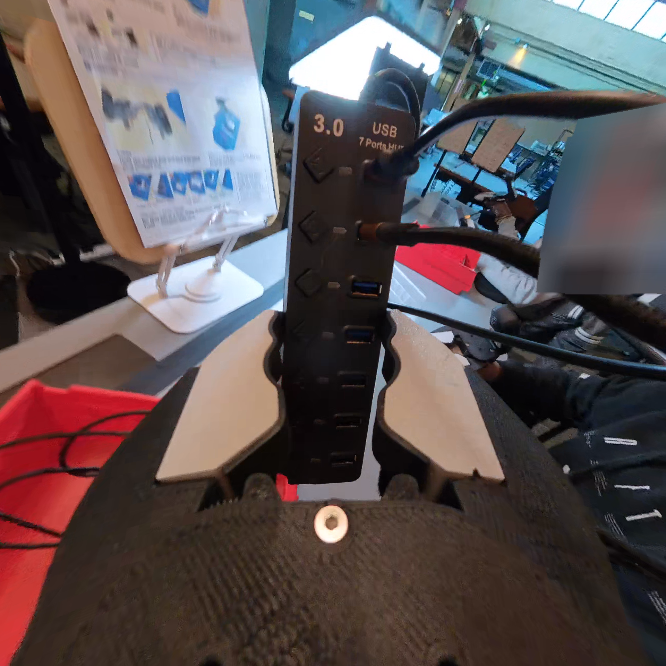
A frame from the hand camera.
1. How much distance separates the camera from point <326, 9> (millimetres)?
around 4735 millimetres
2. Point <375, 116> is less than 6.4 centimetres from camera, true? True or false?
false
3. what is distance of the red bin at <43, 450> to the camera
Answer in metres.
around 0.310 metres
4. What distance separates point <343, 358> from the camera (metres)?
around 0.130 metres
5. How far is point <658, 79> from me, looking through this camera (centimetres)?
around 436.5 centimetres
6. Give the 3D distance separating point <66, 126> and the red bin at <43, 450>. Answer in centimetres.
around 34.7 centimetres
